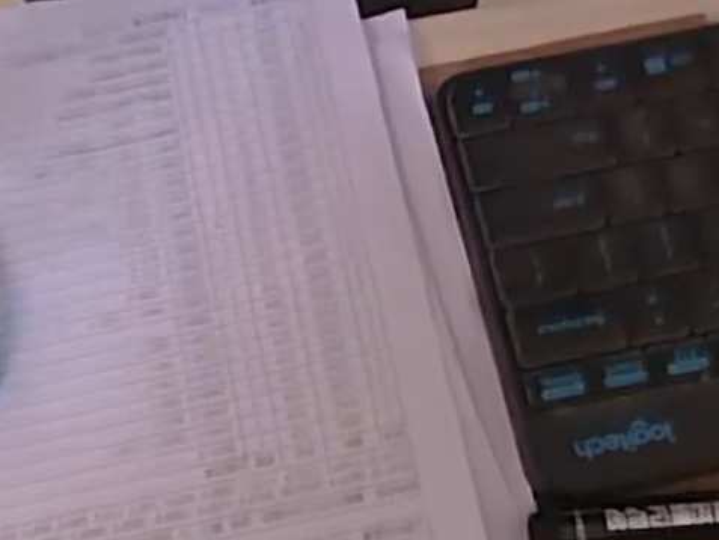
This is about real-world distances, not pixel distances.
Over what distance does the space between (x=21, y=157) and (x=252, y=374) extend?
10.6 cm

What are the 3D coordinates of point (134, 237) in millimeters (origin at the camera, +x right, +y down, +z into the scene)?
(-71, -10, 324)

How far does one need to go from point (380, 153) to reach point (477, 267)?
0.161ft

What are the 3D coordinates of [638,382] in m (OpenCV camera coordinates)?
(0.080, 0.033, 0.299)

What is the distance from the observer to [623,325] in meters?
0.305

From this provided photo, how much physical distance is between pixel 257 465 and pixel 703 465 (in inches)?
5.11

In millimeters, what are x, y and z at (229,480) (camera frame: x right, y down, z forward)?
(-39, 63, 301)

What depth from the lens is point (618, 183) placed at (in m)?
0.322

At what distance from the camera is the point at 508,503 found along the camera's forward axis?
0.994ft

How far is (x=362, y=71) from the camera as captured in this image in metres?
0.341

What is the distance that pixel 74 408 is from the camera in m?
0.306

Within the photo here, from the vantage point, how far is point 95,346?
31.3cm

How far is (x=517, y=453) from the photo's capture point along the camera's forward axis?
0.307m

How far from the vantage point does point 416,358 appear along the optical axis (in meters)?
0.314

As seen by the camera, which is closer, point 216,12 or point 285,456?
point 285,456

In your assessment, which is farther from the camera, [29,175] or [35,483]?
[29,175]

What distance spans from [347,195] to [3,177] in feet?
0.365

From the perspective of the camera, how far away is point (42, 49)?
13.81 inches

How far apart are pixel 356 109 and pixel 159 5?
7.8cm

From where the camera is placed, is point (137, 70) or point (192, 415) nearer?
point (192, 415)

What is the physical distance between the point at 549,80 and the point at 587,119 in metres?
0.018
